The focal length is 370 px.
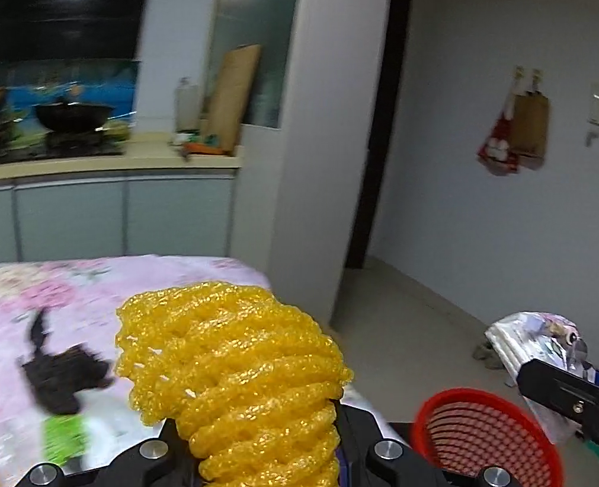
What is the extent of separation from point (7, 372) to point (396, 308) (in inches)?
80.81

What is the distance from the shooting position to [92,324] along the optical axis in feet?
1.19

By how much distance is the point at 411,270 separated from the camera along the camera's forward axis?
2.38 metres

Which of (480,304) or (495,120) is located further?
(480,304)

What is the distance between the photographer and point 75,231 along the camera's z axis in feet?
3.21

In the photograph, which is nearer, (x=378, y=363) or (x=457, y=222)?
(x=378, y=363)

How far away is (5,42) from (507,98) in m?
2.38

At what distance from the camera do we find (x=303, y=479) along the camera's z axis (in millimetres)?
67

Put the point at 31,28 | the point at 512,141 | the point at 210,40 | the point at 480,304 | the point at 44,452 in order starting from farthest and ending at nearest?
the point at 480,304 → the point at 512,141 → the point at 210,40 → the point at 31,28 → the point at 44,452

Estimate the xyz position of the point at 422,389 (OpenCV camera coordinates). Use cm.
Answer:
(53.2, 59.8, 139.9)

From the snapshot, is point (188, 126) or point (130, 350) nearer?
point (130, 350)

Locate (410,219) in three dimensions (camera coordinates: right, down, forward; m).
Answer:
(0.733, -0.173, 2.348)

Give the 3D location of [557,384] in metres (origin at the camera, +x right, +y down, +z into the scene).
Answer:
(0.117, 0.057, 0.124)

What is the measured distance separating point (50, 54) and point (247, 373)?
159.0cm

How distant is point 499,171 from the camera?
179.7 centimetres

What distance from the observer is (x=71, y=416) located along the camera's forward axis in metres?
0.22

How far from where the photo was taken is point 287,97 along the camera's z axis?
38.22 inches

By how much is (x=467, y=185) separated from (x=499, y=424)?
184.2 cm

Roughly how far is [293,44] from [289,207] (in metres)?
0.48

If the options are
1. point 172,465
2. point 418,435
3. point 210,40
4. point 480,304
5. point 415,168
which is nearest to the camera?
point 172,465

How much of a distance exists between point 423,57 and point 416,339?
1758mm

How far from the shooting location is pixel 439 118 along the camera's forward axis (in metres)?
2.08

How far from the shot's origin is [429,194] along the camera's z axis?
2.21 meters
